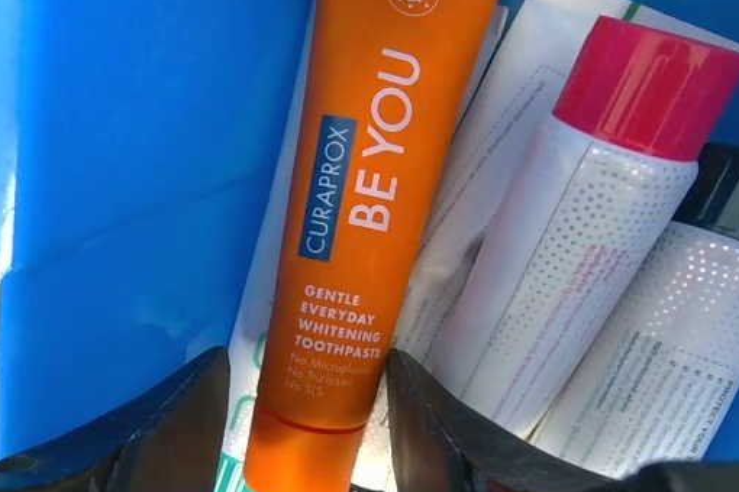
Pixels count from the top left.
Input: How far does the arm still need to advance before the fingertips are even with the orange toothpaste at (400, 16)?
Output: About 0.032 metres.
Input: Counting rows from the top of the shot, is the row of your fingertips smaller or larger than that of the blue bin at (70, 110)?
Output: Larger.
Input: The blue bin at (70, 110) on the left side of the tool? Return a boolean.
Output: True
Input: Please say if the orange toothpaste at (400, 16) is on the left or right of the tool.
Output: Right.
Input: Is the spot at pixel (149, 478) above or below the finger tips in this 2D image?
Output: Below.
